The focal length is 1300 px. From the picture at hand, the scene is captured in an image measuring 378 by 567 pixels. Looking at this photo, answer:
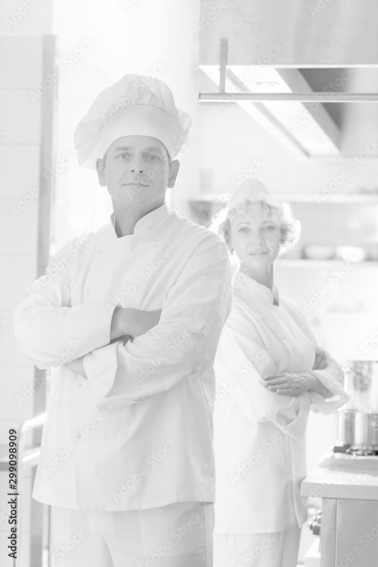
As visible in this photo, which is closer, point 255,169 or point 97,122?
point 97,122

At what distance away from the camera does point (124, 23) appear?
6.78 m

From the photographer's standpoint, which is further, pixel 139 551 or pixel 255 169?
pixel 255 169

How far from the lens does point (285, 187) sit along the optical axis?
9.56 m

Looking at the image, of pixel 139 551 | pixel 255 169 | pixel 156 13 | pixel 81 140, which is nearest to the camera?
pixel 139 551

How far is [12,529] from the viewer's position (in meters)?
4.37

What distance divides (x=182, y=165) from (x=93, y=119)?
613 cm

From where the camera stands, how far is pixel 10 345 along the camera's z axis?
4710 millimetres

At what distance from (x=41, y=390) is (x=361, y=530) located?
1881 millimetres

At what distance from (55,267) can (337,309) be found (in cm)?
623

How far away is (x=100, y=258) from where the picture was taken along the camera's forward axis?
3150 millimetres

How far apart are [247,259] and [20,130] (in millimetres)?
959

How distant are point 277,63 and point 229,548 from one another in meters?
1.55

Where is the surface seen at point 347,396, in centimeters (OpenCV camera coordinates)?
(52, 37, 431)

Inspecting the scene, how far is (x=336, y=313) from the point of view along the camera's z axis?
9.35 meters

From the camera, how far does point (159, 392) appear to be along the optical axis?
2.78m

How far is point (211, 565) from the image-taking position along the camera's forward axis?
287 cm

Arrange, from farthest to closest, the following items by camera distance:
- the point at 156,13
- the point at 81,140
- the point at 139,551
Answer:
the point at 156,13 > the point at 81,140 > the point at 139,551

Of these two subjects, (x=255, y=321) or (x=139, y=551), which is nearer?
(x=139, y=551)

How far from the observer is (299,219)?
9640 mm

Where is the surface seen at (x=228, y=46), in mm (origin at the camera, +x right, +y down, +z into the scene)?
(97, -582, 3197)

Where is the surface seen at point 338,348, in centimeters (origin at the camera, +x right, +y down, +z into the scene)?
(107, 47, 935)

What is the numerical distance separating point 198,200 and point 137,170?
6629 mm
